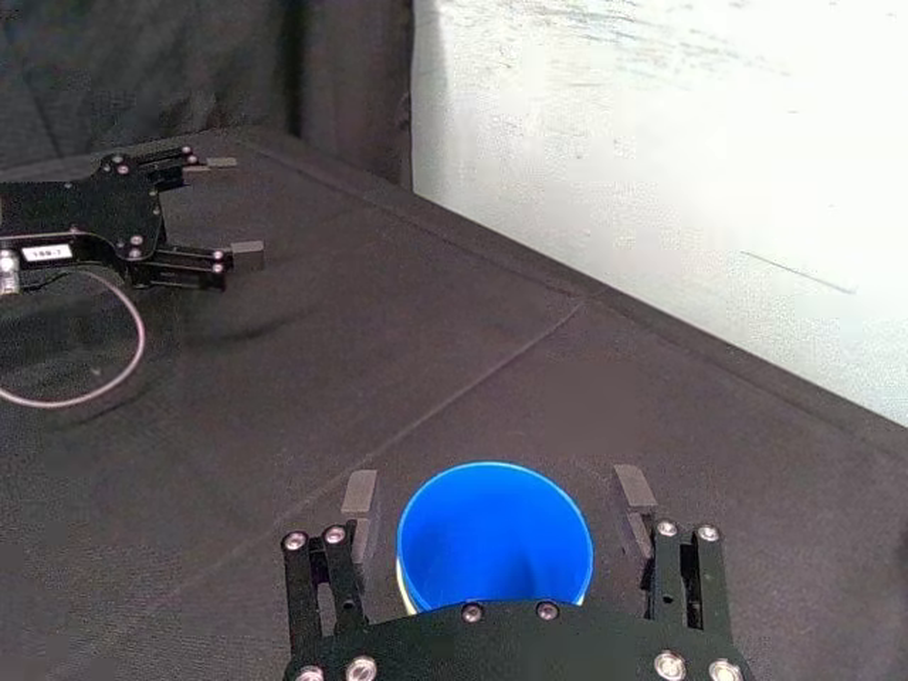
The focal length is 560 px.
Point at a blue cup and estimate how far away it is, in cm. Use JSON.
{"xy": [490, 531], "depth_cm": 22.1}
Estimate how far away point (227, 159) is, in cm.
37.0
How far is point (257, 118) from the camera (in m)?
0.78
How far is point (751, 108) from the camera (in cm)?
58.8
